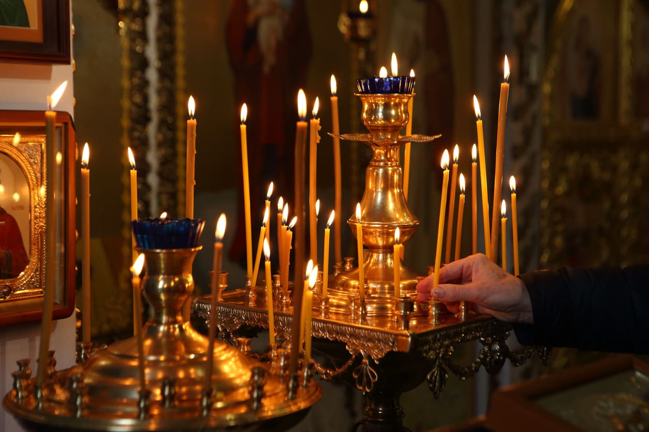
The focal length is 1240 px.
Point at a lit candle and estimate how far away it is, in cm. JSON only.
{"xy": [49, 236], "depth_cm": 121.3}
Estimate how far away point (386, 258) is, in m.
1.611
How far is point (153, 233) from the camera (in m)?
1.252
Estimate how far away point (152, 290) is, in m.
1.266
